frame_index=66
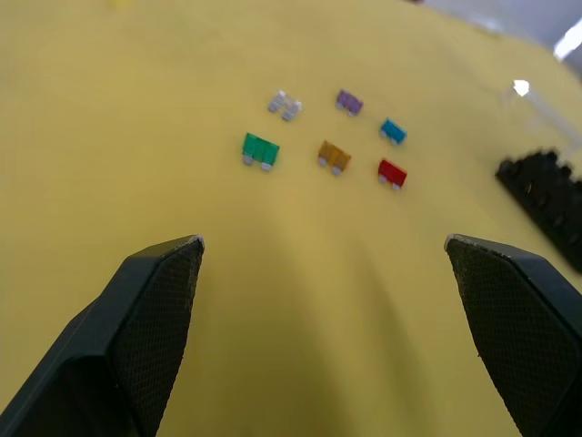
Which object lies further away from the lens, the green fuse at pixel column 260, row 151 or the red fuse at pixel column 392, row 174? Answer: the red fuse
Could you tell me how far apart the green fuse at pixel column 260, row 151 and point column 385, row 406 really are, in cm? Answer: 12.8 cm
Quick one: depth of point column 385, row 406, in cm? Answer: 13.1 cm
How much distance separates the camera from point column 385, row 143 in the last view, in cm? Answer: 24.8 cm
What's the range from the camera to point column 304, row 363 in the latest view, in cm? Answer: 13.0 cm
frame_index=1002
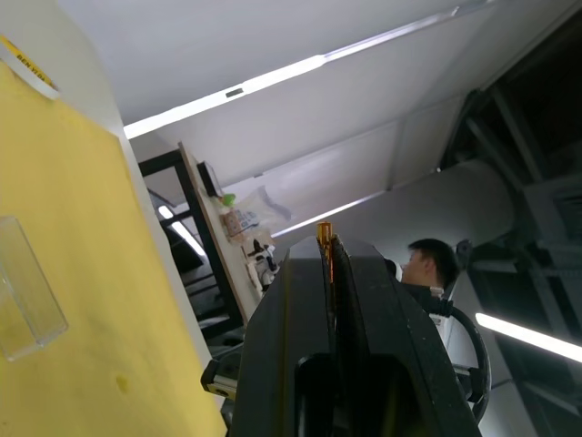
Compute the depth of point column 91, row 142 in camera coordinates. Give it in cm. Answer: 50.8 cm
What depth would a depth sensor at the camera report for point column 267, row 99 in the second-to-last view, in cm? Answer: 22.8 cm
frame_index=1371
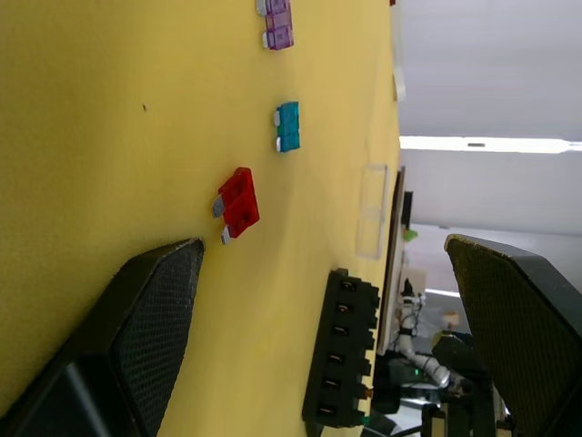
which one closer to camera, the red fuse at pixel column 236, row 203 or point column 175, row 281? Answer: point column 175, row 281
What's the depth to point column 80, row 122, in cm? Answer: 6.1 cm
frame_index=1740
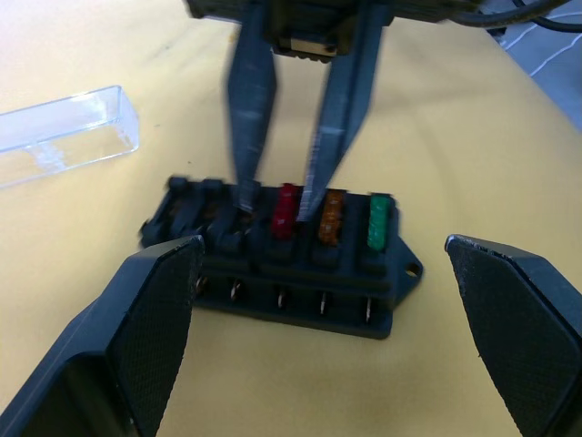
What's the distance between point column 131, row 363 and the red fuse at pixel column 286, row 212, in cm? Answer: 7.7 cm
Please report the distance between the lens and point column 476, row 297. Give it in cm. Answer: 8.7 cm
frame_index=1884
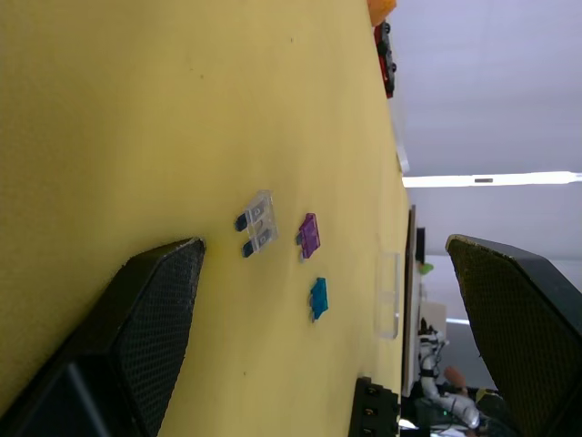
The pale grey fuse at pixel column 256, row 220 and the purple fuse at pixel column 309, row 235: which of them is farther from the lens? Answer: the purple fuse
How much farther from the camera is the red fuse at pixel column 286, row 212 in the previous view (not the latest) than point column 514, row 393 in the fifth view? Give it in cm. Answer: 5.8 cm
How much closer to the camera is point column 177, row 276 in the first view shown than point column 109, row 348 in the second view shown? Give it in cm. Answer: 25.3 cm
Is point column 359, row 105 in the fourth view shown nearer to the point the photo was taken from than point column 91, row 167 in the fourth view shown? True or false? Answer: true
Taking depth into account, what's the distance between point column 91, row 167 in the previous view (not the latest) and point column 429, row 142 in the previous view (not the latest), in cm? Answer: 18.7 cm
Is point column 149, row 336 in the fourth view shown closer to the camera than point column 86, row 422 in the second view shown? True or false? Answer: true
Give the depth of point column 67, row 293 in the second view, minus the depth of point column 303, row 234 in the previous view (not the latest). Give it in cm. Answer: 17.4 cm
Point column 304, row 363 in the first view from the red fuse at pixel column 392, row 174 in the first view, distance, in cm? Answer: 13.3 cm
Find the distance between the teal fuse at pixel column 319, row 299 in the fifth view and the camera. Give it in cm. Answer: 19.2 cm
